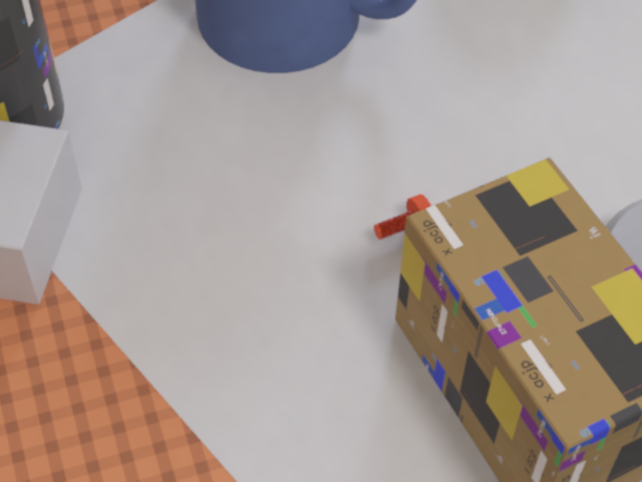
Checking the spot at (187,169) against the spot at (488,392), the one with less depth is the spot at (488,392).
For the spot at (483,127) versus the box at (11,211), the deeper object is the spot at (483,127).
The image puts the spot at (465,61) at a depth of 0.65 m.
